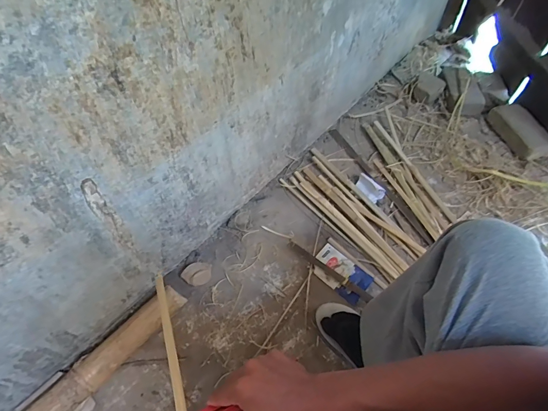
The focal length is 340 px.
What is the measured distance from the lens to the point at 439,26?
1.493 metres

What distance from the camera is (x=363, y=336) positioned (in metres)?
0.703

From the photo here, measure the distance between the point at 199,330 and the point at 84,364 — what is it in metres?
0.230

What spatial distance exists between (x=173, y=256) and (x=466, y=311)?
65.7 cm

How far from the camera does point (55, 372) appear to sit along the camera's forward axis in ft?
2.423

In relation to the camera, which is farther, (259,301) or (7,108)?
(259,301)

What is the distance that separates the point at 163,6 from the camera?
1.565 ft

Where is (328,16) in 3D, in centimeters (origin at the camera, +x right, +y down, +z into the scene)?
(12.9, -44.2, 79.3)

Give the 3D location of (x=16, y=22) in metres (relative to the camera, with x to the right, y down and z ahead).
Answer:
(-0.269, -0.191, 0.369)

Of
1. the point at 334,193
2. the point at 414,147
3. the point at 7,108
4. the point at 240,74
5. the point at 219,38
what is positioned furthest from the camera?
the point at 414,147

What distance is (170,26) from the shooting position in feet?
1.643

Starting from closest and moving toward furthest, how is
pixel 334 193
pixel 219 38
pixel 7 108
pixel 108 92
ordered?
pixel 7 108, pixel 108 92, pixel 219 38, pixel 334 193

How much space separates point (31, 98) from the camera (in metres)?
0.419

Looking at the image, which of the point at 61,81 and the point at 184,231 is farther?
the point at 184,231

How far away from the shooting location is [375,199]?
954 millimetres

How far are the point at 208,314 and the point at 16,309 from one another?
1.204 feet

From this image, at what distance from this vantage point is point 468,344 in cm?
38.2

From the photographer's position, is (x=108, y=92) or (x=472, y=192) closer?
(x=108, y=92)

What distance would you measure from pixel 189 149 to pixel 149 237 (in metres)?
0.210

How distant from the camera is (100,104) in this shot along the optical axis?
19.20 inches

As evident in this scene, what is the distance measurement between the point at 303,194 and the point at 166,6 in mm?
601

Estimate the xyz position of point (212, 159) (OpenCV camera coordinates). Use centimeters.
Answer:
(-13.2, -9.9, 75.2)

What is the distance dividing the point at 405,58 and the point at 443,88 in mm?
241
